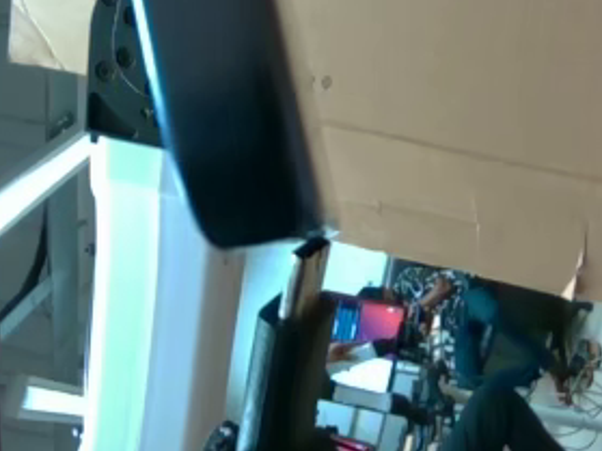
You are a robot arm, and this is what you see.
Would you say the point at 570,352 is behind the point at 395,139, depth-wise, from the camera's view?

Yes

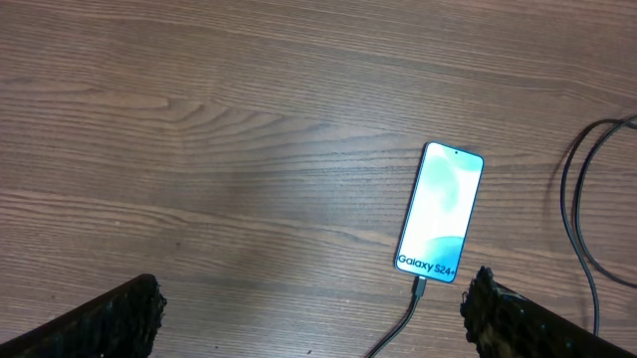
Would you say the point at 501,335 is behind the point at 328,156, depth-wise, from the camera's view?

No

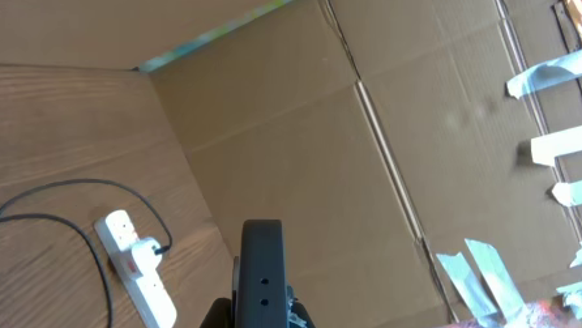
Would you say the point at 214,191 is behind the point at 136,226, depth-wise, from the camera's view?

Yes

